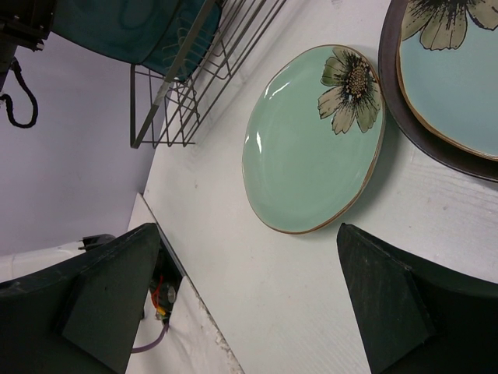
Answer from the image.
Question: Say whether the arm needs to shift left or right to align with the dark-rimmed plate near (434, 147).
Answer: Right

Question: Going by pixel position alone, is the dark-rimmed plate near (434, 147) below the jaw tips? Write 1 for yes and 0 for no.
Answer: 0

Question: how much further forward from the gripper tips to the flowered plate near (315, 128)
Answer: 0.178 m

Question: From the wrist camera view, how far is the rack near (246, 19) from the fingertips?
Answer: 0.444 m

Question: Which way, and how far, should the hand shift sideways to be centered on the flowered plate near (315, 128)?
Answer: Right by 0.072 m

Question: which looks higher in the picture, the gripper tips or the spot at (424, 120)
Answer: The spot at (424, 120)

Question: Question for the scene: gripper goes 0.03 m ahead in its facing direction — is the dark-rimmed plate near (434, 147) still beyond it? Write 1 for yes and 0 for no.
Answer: 1

